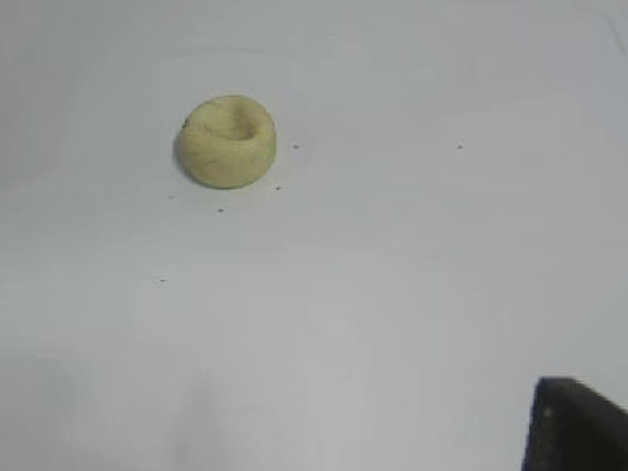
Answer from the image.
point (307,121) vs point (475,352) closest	Point (475,352)
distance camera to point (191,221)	0.469m
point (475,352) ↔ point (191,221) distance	0.175m
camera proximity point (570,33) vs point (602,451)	Point (602,451)
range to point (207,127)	0.478m
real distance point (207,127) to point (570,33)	0.274m
